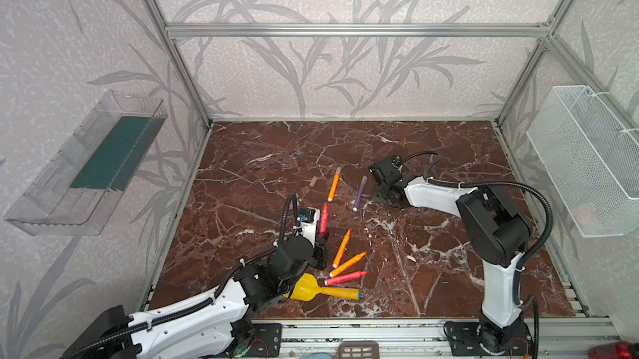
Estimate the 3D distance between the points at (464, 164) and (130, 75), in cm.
107.9
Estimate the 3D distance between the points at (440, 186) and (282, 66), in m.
0.712
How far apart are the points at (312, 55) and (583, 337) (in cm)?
109.3
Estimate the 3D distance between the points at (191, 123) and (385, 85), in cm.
75.4
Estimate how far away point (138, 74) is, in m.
0.878
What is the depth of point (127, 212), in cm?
83.7
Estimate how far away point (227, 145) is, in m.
1.159
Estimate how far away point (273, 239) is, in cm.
92.6
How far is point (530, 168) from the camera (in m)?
1.115
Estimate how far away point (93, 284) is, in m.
0.717
